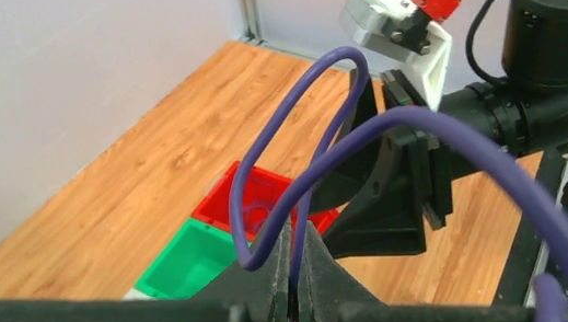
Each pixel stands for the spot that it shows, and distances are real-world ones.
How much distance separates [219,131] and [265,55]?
0.252m

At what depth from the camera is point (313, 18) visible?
1.045m

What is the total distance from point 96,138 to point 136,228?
0.212 meters

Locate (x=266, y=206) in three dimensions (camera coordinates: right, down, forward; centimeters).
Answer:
(-2.7, 7.2, 74.7)

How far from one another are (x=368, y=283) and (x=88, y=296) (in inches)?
15.81

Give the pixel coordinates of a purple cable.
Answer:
(316, 152)

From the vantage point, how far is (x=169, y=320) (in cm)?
3.4

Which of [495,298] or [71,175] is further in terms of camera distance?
[71,175]

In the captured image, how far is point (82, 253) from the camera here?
2.412ft

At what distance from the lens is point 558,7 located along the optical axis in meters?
0.233

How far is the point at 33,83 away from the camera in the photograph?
0.727m

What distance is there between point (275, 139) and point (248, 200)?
0.155 meters

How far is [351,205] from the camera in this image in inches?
11.88

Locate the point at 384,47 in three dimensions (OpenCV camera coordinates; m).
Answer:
(0.054, -0.061, 0.254)

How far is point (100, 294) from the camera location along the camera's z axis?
0.683m

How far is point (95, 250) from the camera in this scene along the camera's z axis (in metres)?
0.737

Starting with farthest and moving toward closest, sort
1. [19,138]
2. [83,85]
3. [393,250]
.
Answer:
[83,85] > [19,138] > [393,250]

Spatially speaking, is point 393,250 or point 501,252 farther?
point 501,252
